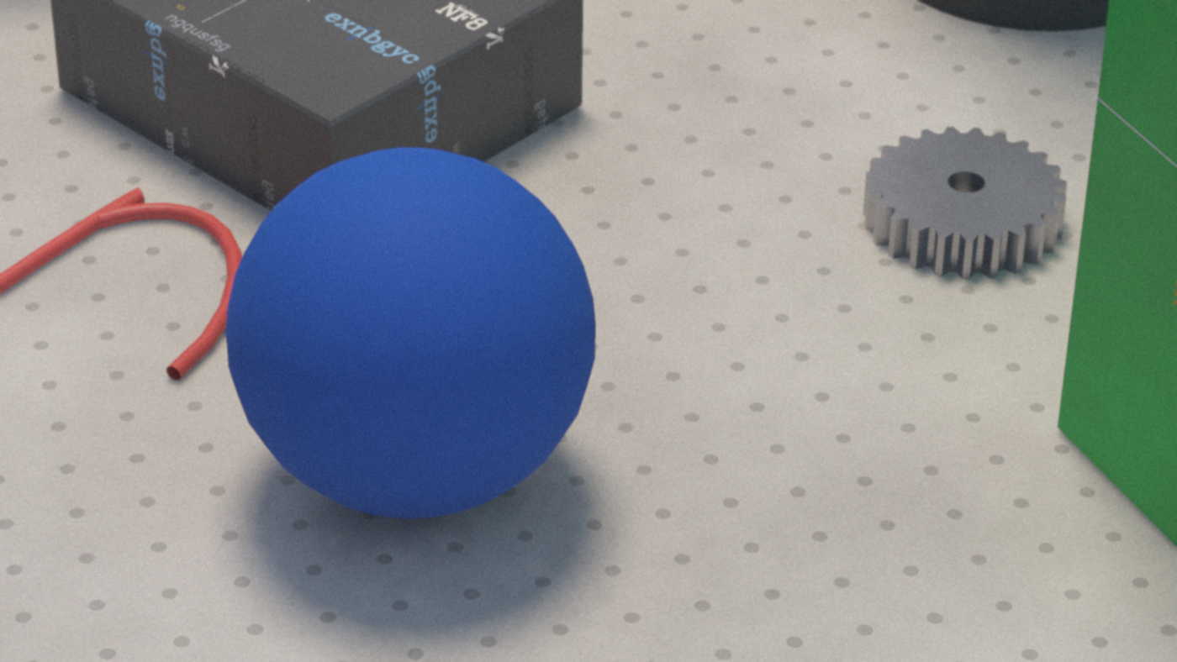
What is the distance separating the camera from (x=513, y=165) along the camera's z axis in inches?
27.80

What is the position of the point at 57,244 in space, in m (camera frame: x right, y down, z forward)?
(-0.107, -0.018, 0.677)

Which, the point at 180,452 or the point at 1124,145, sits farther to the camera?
the point at 180,452

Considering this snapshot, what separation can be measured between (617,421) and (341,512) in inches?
2.28

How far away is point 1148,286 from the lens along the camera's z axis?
0.593 m

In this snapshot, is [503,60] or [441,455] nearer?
[441,455]

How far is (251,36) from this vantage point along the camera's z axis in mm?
687

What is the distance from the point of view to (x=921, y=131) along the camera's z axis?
2.357 ft

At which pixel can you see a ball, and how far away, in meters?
(410, 333), 0.571 meters

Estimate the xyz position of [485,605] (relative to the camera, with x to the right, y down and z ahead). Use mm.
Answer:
(-18, 49, 596)

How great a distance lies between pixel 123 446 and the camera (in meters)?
0.630

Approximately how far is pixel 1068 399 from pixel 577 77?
0.474 feet

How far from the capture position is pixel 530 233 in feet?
1.922

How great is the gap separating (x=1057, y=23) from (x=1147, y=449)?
0.167 metres

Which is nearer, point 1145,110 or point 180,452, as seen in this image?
point 1145,110

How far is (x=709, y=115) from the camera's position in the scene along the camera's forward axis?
722 mm

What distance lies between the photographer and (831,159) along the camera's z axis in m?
0.710

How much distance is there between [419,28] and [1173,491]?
18.8 cm
